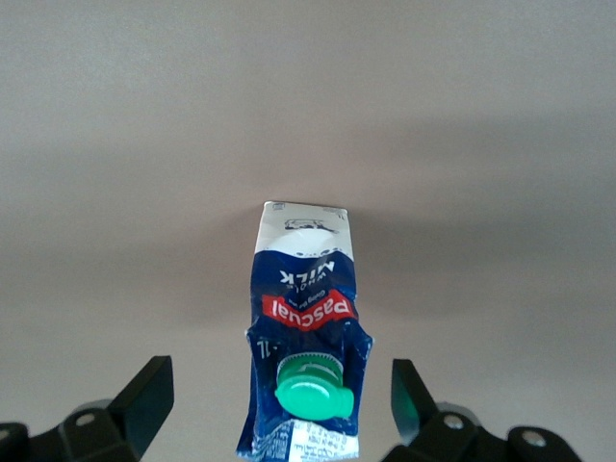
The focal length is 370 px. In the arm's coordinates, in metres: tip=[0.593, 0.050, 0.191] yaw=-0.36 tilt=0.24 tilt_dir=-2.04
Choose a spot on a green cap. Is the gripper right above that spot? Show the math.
Green cap: at (311, 392)
Spot straight below the gripper: (285, 368)
Offset right in the image ≈ 0.011 m
Offset up in the image ≈ -0.010 m
Image right, in the arm's axes = (cos(yaw), sin(yaw)) = (cos(-0.36), sin(-0.36)) = (0.936, -0.352)
Image up, in the arm's axes = (-sin(yaw), cos(yaw)) = (0.352, 0.936)
Move = offset right × image right + offset up × image up = 0.011 × (0.936, -0.352) + (-0.010) × (0.352, 0.936) = (0.007, -0.013) m
Target = tip + move = (0.593, 0.050) + (0.007, -0.013) = (0.600, 0.037) m
Distance to move = √(0.007² + (-0.013)²) = 0.015 m
Lined up (within 0.02 m)? 0.015 < 0.02, so yes
